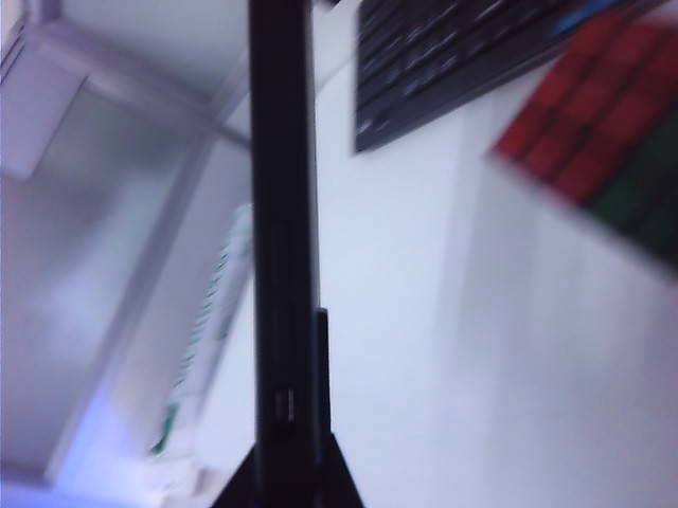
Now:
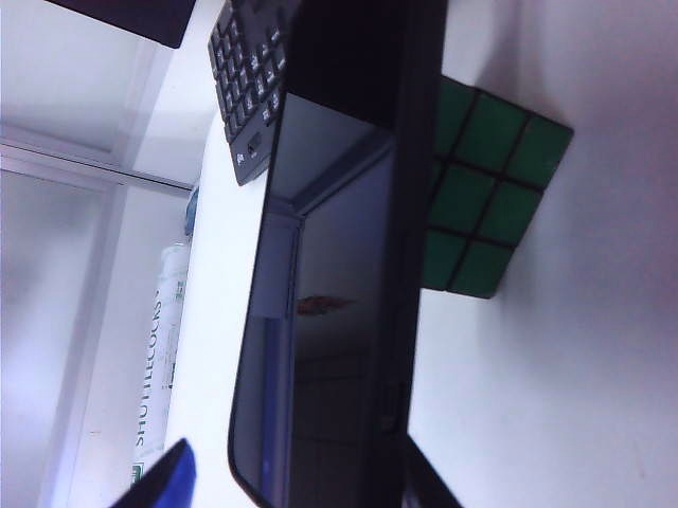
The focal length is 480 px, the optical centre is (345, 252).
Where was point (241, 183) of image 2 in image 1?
[357, 152]
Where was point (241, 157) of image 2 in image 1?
[364, 127]
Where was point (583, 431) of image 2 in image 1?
out of view
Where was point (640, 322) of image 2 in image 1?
out of view
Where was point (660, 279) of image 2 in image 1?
out of view
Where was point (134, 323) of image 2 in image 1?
[193, 271]
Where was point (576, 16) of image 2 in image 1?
out of view
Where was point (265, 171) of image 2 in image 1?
[388, 144]
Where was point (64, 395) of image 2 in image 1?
[115, 323]
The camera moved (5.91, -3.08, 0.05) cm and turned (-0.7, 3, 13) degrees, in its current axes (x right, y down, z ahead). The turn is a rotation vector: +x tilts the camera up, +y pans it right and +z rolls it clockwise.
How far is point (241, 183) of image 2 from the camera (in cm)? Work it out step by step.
In image 1: (357, 152)
Lens distortion: small
With the camera's turn undone = (357, 152) rotated by (0.7, -3, -13) degrees = (309, 148)
Shift in x = 309 − 241 = 68 px
Pixels from centre = 309 − 345 = -36 px
Depth = (focal length × move right − pixels from centre × move ahead) / shift = (480 × 5.91 − (-36) × 0.05) / 68 = (2836.8 − (-1.8)) / 68 = 2838.6 / 68 = 41.7 cm
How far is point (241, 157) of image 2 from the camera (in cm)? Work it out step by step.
In image 1: (364, 127)
Lens distortion: small
With the camera's turn undone = (364, 127) rotated by (0.7, -3, -13) degrees = (310, 122)
Shift in x = 310 − 241 = 69 px
Pixels from centre = 310 − 345 = -35 px
Depth = (focal length × move right − pixels from centre × move ahead) / shift = (480 × 5.91 − (-35) × 0.05) / 69 = (2836.8 − (-1.75)) / 69 = 2838.55 / 69 = 41.1 cm
